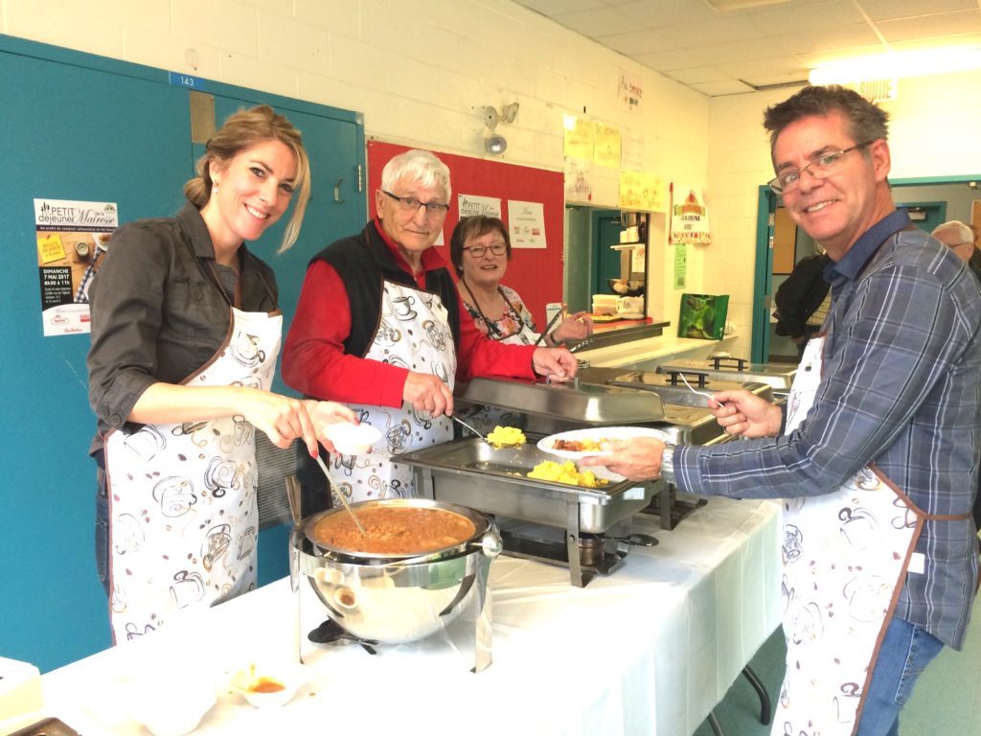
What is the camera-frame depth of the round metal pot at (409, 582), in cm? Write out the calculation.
Edges: (294, 545), (500, 545)
True size across the line of sight ~ 31.5 cm
Size in the image = 500 - 294 = 206 px
Focal length ~ 760 px
Distance from the camera = focal length * true size / size in the image = 760 * 31.5 / 206 = 116.2 cm
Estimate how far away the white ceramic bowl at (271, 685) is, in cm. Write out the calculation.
Edges: (229, 680), (302, 685)
True size across the line of sight ~ 10.7 cm
Size in the image = sqrt((302 - 229)**2 + (685 - 680)**2) = 73 px
Distance from the camera = focal length * true size / size in the image = 760 * 10.7 / 73 = 111.4 cm
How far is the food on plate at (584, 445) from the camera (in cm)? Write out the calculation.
Edges: (553, 446), (605, 445)
True size across the line of sight ~ 12.1 cm
Size in the image = sqrt((605 - 553)**2 + (446 - 445)**2) = 52 px
Distance from the camera = focal length * true size / size in the image = 760 * 12.1 / 52 = 176.8 cm
